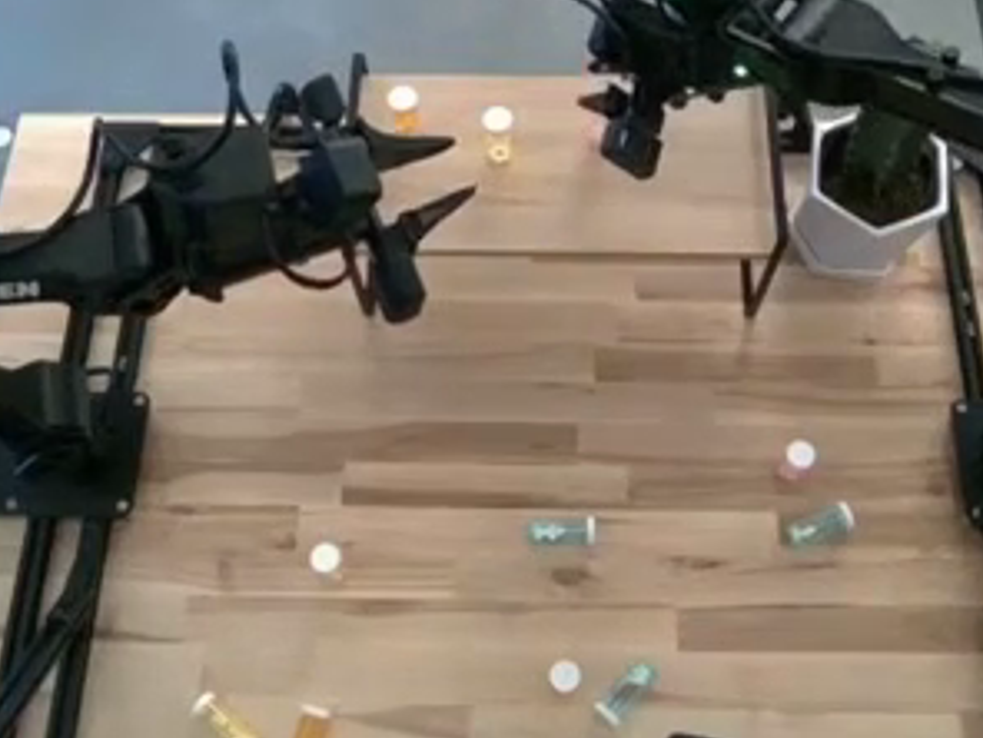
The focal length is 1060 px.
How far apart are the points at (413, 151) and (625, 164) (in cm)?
18.1
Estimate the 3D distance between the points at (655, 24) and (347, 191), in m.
0.30
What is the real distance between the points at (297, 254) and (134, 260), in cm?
11.2
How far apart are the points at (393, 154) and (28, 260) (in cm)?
26.9
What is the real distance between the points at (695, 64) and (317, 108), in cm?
29.8
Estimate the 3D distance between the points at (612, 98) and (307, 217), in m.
0.29
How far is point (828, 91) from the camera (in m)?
0.76
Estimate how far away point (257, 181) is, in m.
0.68
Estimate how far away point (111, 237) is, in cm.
73.2
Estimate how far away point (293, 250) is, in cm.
77.0
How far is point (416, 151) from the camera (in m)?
0.82
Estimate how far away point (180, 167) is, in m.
0.68
